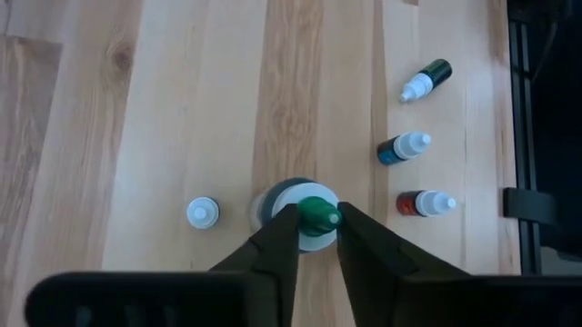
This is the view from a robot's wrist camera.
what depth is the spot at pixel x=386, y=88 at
24.2 centimeters
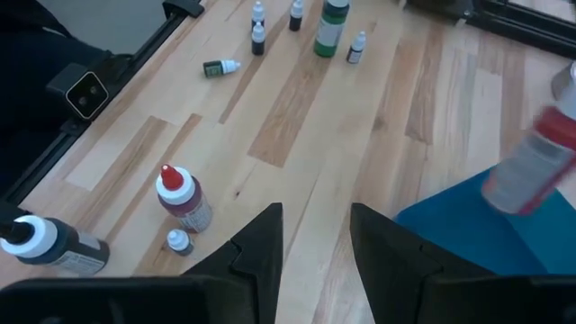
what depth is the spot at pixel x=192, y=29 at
43.7 centimeters
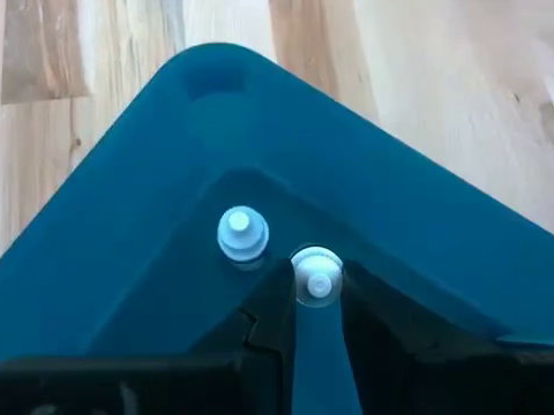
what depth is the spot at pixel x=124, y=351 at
14.7 centimeters
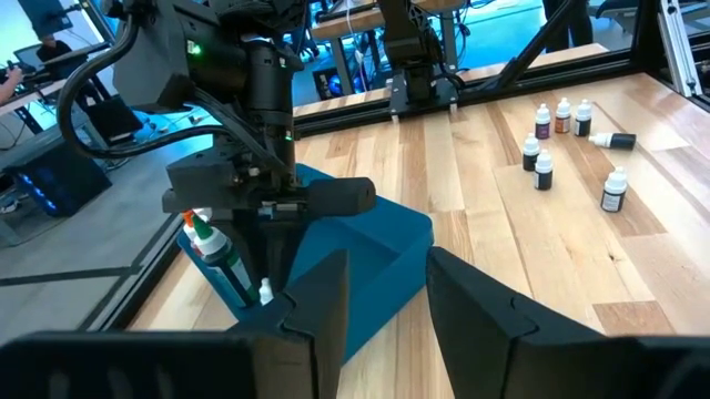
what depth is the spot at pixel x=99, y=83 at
369.1 centimeters
